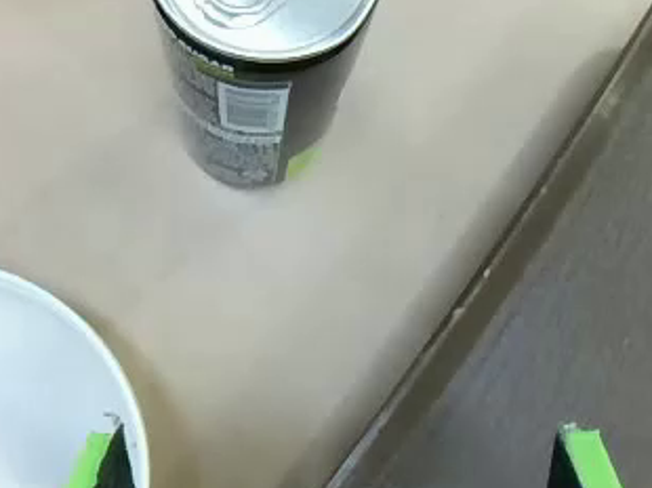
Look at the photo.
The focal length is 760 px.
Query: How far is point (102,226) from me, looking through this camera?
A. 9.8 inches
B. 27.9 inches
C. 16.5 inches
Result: A.
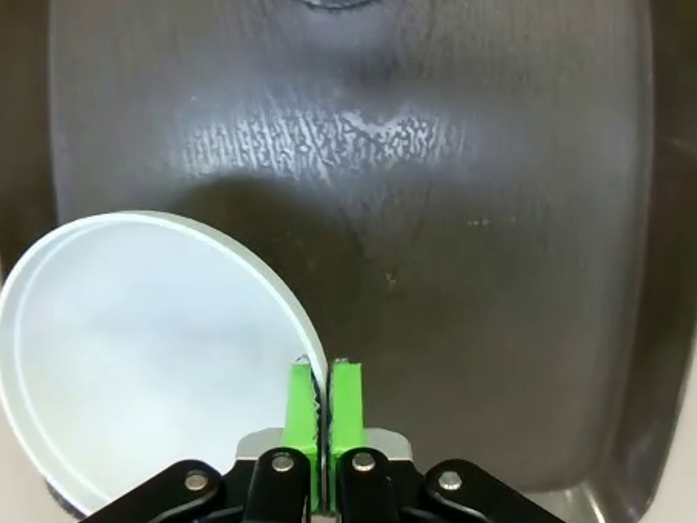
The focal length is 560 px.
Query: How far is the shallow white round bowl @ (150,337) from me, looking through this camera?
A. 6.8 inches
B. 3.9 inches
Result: A.
